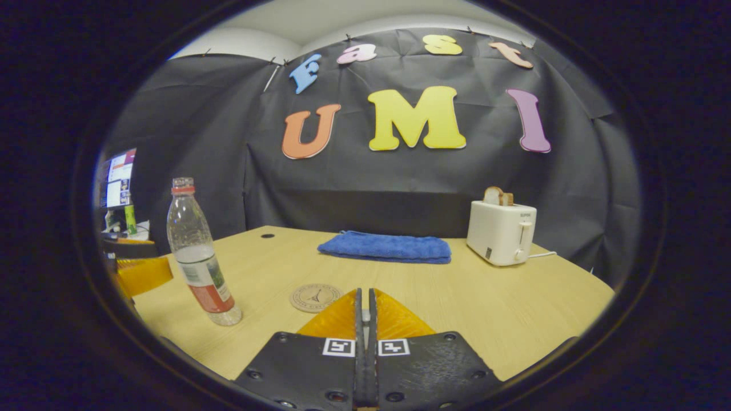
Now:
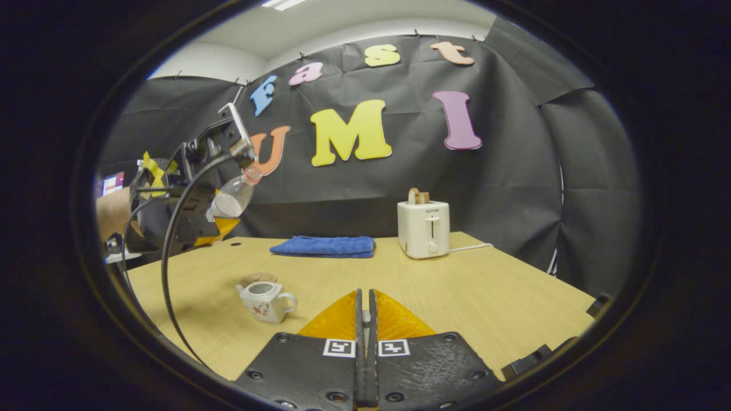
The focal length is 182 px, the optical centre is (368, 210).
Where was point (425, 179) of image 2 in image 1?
[499, 178]
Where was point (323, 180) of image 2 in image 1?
[382, 168]
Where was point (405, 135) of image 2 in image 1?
[479, 128]
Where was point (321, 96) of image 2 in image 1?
[379, 76]
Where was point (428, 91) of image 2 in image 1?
[498, 87]
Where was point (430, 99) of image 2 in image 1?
[501, 95]
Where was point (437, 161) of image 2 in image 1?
[510, 160]
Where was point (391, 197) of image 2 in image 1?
[463, 194]
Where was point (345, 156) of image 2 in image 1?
[411, 143]
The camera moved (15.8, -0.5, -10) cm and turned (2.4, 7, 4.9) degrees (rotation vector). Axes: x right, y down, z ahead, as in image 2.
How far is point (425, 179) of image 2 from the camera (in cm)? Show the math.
In image 1: (499, 178)
Lens distortion: too large to triangulate
Depth ≈ 65.8 cm
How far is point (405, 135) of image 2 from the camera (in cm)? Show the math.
In image 1: (479, 128)
Lens distortion: too large to triangulate
Depth ≈ 65.8 cm
